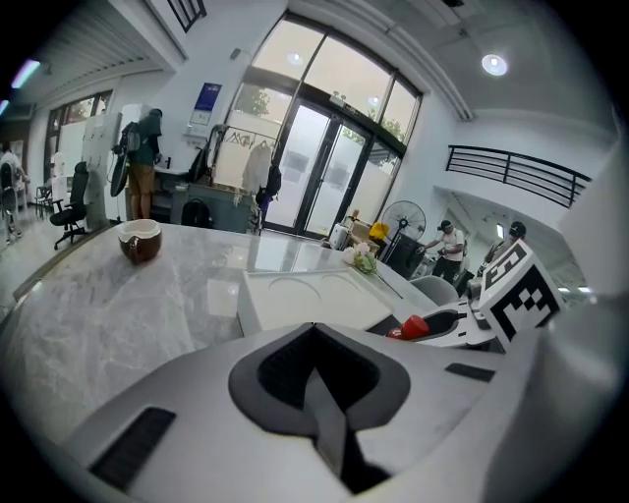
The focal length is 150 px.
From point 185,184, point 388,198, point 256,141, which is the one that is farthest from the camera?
point 388,198

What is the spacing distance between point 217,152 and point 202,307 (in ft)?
8.510

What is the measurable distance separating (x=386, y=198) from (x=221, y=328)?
12.285 feet

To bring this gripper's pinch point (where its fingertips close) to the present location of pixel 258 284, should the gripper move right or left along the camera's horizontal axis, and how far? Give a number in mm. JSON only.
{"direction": "left", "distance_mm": 82}

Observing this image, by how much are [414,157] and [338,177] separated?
1.833 meters

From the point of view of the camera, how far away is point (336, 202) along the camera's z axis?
9.602 feet

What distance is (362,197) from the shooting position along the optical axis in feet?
9.950

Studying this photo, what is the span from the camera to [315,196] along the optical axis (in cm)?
273.6

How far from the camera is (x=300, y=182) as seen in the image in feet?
8.389

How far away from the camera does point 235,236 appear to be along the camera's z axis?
47.1 cm

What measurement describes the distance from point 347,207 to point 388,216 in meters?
0.890

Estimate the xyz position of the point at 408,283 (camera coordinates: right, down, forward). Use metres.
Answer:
(0.473, 0.161, 0.659)

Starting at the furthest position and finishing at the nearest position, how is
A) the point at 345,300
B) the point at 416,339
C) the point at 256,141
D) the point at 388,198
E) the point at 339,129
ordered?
1. the point at 388,198
2. the point at 339,129
3. the point at 256,141
4. the point at 345,300
5. the point at 416,339

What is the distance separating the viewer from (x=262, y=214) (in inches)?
95.20

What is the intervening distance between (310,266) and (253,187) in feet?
6.663

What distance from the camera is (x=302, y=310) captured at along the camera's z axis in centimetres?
18.3

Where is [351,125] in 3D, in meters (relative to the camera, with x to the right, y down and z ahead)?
(0.711, -2.362, 2.242)

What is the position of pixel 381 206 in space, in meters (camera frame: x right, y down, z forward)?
(1.623, -1.057, 3.262)

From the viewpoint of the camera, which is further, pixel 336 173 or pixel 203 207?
pixel 336 173

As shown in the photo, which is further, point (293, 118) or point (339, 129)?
point (339, 129)

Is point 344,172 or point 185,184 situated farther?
point 344,172

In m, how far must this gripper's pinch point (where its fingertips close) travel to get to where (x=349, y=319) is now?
0.106

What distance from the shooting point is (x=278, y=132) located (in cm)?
202.1

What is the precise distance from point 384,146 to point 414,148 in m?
0.695

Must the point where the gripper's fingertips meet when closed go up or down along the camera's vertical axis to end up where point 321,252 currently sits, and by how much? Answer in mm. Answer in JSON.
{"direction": "up", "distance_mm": 46}

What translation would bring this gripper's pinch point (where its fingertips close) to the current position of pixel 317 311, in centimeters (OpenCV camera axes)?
(-0.2, 2.8, 8.1)

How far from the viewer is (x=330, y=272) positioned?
30.1 centimetres
